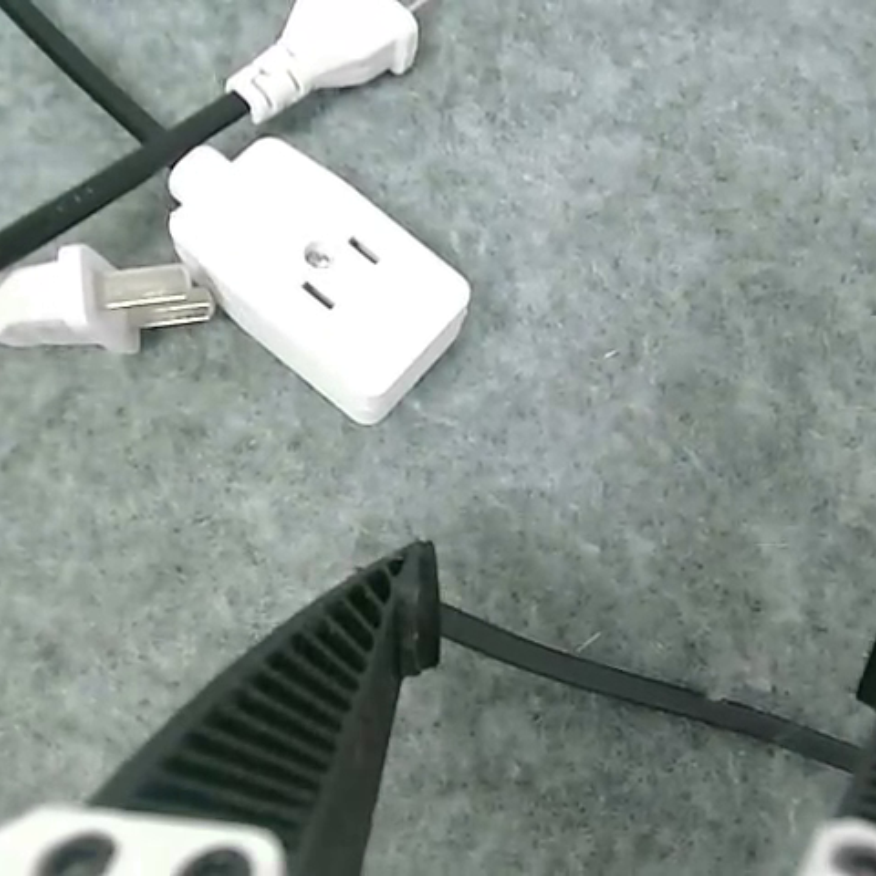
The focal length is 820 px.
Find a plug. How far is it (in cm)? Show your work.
Position in the image: (318, 274)
Edges: (249, 332), (361, 195)
Size in pixels = √((361 - 249)² + (332 - 195)²) = 177 px
Real size ≈ 3.3 cm
Depth = focal length × real size / size in pixels = 820 × 3.3 / 177 = 15.3 cm
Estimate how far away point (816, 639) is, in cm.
17.7
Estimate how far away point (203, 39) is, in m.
0.17
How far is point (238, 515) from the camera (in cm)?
15.6
